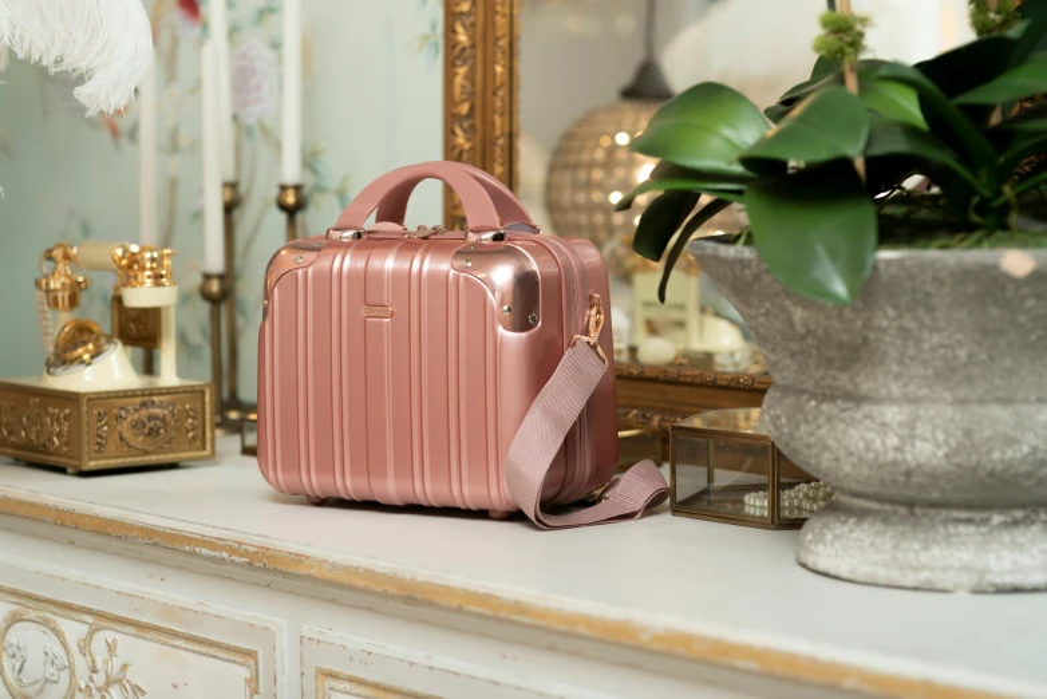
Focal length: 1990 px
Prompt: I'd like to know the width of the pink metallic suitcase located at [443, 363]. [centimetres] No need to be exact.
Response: ~27 cm.

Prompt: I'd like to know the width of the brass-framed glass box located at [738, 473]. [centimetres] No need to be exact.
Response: ~13 cm.

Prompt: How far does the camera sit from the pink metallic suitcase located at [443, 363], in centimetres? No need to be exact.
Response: ~158 cm.

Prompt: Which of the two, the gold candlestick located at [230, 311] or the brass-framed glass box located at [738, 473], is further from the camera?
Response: The gold candlestick.

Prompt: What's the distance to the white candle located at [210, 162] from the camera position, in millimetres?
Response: ~1979 mm.

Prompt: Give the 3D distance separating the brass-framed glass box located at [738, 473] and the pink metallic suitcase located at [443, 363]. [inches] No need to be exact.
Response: ~12 in.

